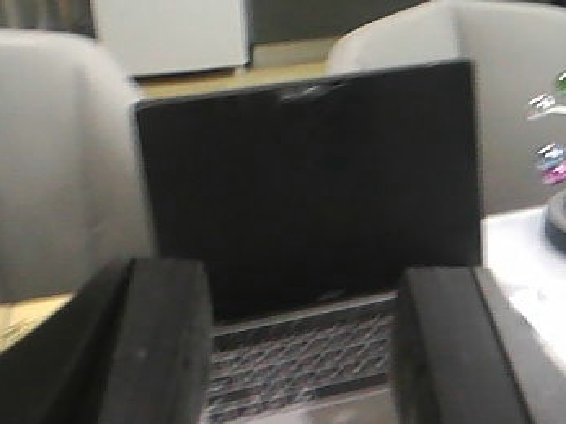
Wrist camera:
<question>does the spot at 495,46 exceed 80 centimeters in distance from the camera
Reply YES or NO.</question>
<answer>YES.</answer>
